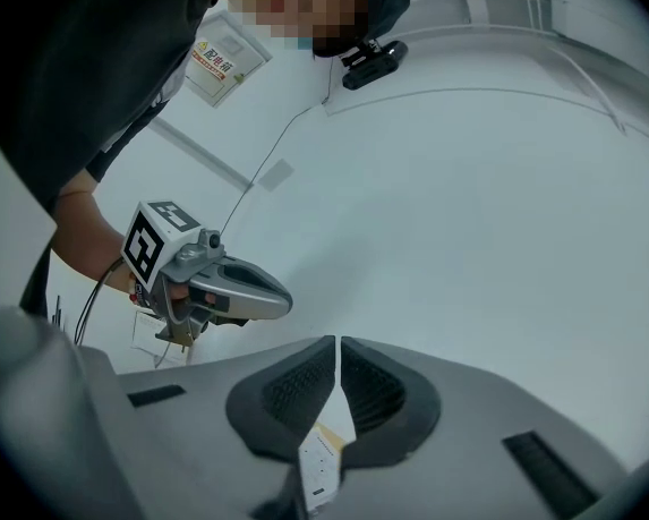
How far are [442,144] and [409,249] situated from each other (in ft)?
1.36

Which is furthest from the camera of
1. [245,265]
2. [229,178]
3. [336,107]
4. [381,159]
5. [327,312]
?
[336,107]

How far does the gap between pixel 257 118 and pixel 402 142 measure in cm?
77.3

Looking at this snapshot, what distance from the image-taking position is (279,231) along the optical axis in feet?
2.54

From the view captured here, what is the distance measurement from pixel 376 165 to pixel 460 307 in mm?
548

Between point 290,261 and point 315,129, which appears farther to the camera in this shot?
point 315,129

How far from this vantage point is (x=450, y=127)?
1.421ft

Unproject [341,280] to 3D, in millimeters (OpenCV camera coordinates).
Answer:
(52, 63, 519)

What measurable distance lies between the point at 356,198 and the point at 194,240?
1.712ft

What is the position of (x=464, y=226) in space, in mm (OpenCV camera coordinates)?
(361, -85, 354)

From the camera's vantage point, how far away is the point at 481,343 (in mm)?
266

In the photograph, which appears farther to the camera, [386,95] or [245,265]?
[386,95]

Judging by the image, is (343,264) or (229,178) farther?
(229,178)

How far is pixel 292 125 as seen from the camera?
2.858 ft

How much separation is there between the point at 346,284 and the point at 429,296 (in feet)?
0.77

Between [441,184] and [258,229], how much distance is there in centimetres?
84.6

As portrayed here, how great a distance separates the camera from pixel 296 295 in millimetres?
602

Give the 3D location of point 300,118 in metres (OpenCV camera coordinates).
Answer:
(-0.166, -0.890, 0.882)

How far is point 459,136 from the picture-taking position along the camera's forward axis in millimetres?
407

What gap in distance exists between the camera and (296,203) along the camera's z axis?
77.2 cm

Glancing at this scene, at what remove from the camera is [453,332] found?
31.0 cm

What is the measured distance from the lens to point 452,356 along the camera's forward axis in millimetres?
295

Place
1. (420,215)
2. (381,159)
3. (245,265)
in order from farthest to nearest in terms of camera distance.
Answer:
(381,159) → (420,215) → (245,265)
